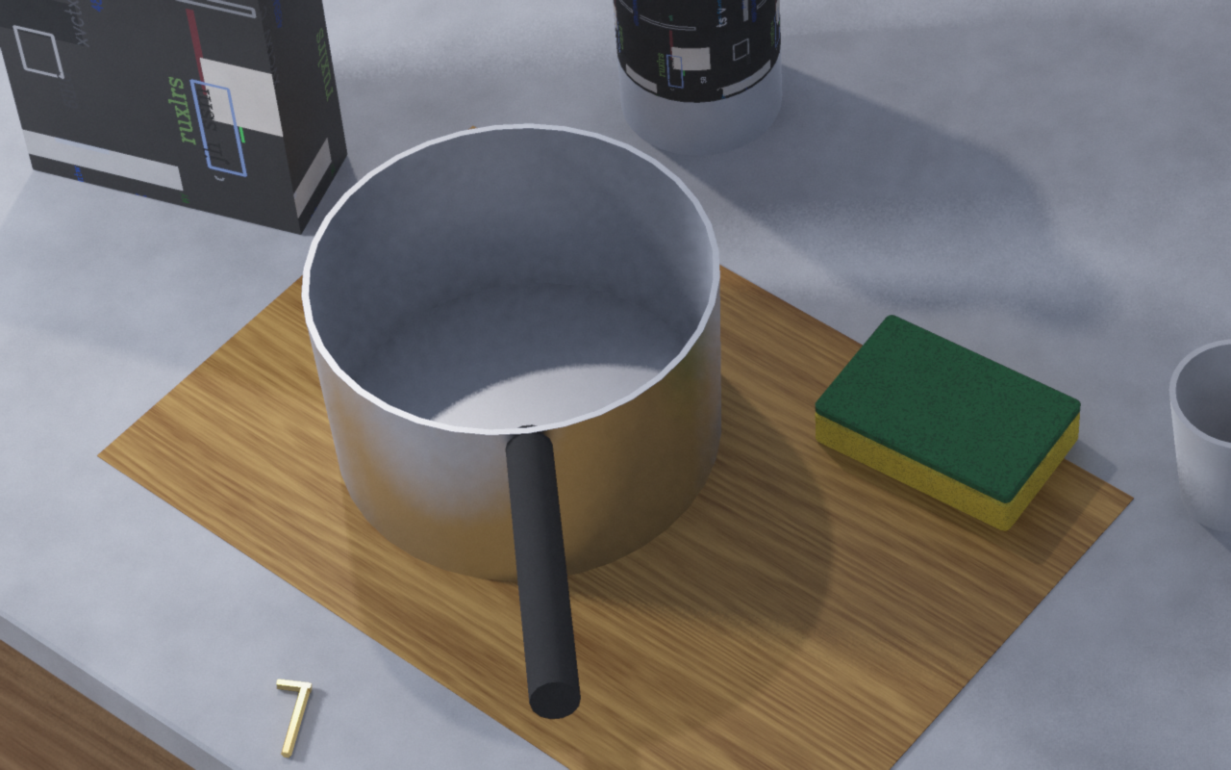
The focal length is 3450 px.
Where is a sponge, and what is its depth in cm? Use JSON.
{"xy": [947, 422], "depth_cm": 168.3}
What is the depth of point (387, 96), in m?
1.894
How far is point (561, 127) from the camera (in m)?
1.707
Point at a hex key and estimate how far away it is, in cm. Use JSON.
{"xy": [296, 713], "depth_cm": 162.3}
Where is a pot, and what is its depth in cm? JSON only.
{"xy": [515, 336], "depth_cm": 176.8}
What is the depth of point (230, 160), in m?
1.802
